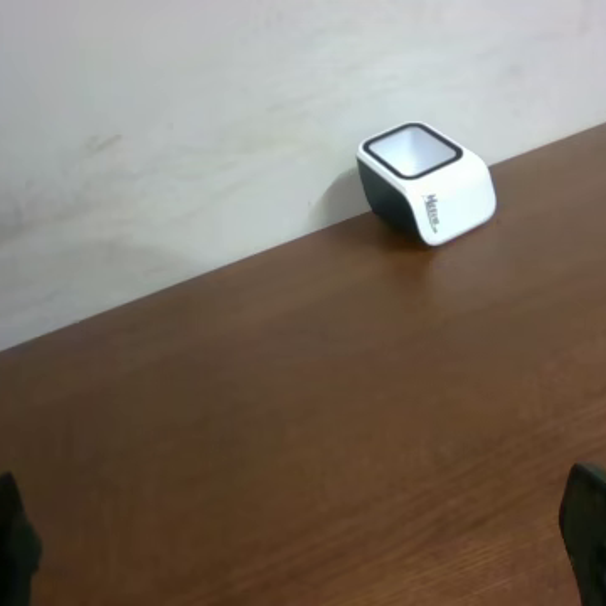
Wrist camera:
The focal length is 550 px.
Operator: For someone facing the lens head-on, which arm, left or right, would have to reach across their body to touch the white barcode scanner?
A. left
B. right
Robot: B. right
Operator: After spinning the image half a turn, is the white barcode scanner on the left-hand side?
A. no
B. yes
Robot: B. yes
